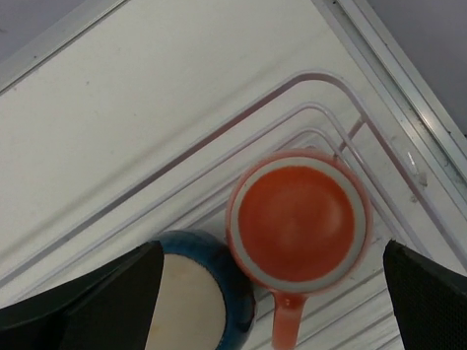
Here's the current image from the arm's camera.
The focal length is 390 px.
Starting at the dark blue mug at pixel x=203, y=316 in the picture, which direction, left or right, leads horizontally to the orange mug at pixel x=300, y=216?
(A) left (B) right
B
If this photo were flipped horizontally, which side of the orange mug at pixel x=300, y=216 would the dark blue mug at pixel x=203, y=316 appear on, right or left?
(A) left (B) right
B
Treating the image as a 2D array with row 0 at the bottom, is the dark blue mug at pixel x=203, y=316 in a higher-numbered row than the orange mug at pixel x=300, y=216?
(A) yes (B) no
B
